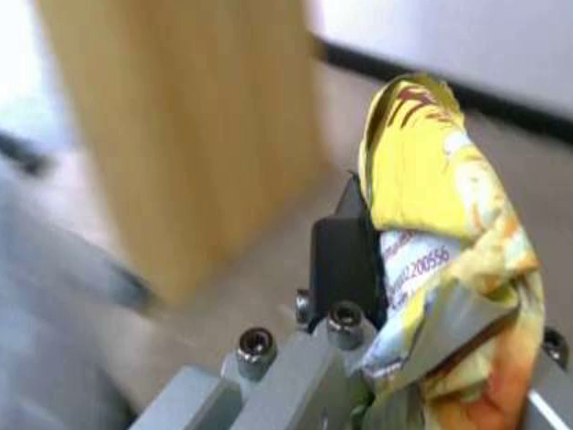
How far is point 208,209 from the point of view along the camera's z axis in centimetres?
70.8

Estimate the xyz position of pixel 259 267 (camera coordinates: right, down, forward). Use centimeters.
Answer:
(-4.0, 6.3, 72.4)

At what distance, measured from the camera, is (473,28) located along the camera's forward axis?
0.844m

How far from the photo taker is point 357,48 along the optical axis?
1105 mm

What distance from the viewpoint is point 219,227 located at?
725 millimetres

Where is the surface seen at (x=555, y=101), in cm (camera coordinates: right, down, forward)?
(48.8, -15.5, 76.5)

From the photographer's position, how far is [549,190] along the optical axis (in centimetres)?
77.0

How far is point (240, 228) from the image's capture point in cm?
74.6

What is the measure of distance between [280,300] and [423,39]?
1.833ft

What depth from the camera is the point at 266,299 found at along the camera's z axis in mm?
679

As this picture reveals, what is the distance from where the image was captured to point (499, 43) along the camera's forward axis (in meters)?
0.808

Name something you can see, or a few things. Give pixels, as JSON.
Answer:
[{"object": "crumpled yellow wrapper", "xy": [438, 182]}]

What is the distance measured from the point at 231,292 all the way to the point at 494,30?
60.1 centimetres
